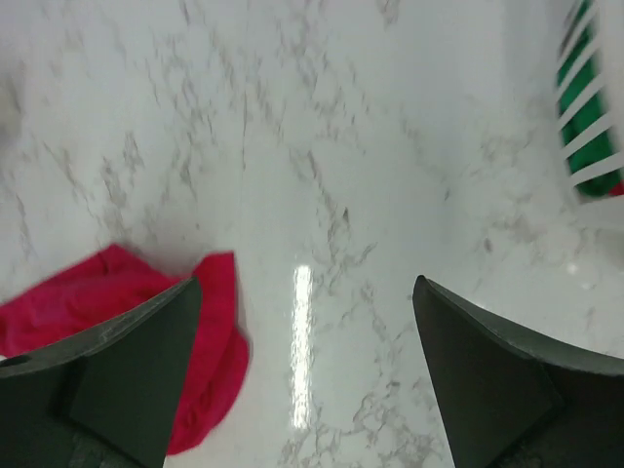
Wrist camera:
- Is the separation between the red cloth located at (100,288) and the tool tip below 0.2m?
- No
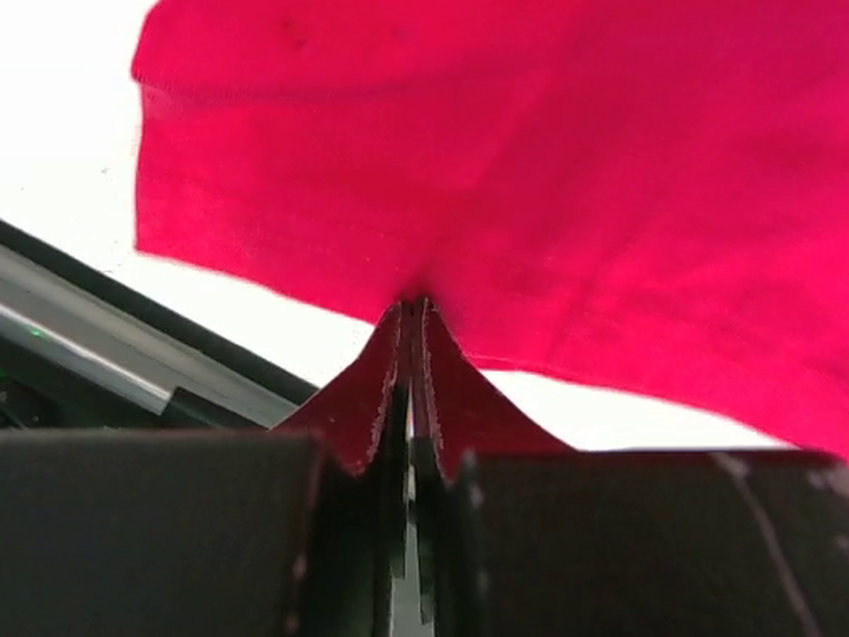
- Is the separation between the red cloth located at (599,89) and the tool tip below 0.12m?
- Yes
